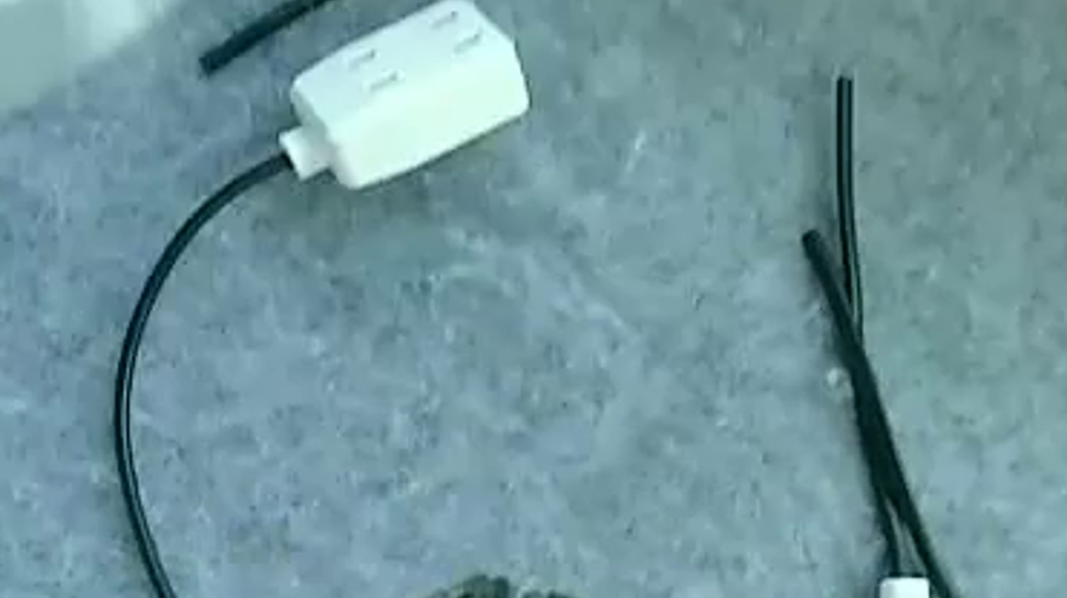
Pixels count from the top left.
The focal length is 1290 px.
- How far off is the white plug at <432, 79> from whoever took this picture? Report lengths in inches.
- ~11in
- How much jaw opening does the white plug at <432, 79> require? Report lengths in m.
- ~0.03m
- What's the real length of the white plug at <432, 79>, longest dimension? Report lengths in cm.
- ~6cm
